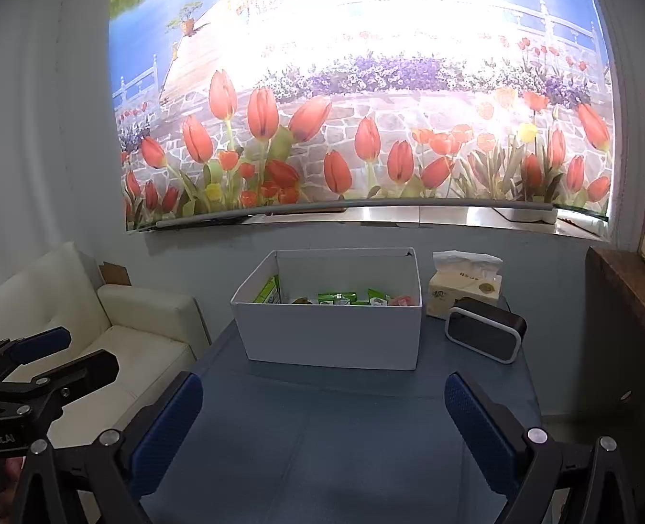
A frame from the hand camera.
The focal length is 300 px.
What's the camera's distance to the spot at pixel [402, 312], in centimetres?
38
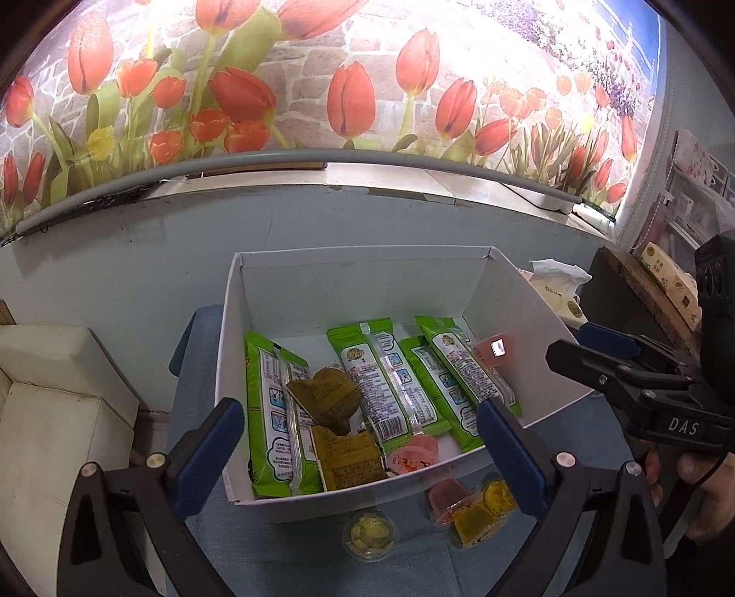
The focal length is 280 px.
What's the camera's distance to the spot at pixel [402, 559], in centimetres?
17
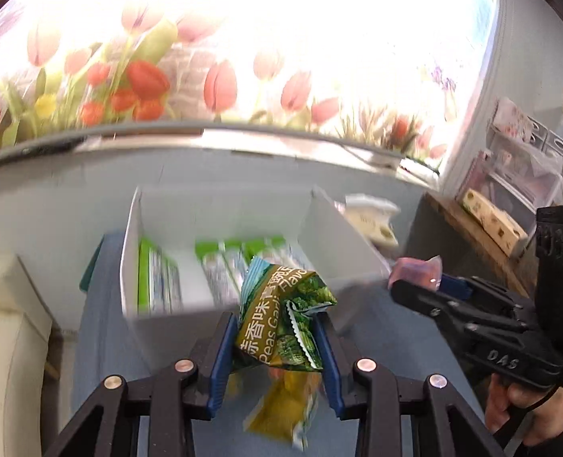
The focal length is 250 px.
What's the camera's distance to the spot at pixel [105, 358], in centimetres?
20
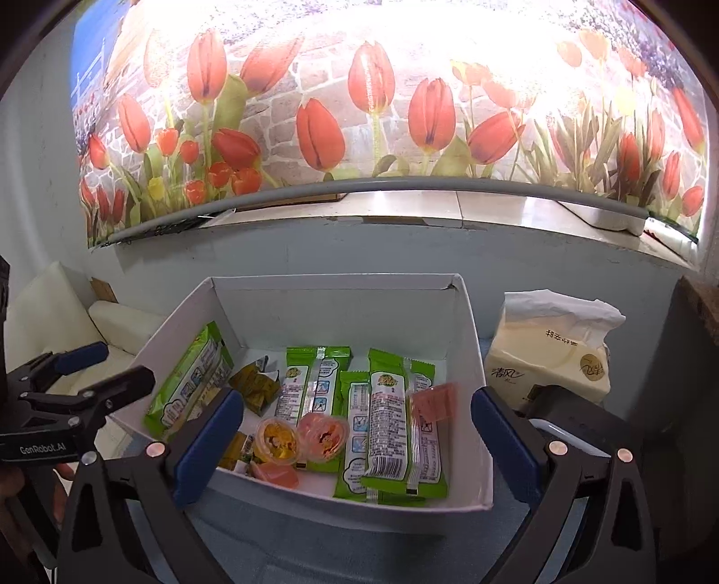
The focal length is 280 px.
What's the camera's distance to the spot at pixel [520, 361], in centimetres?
21
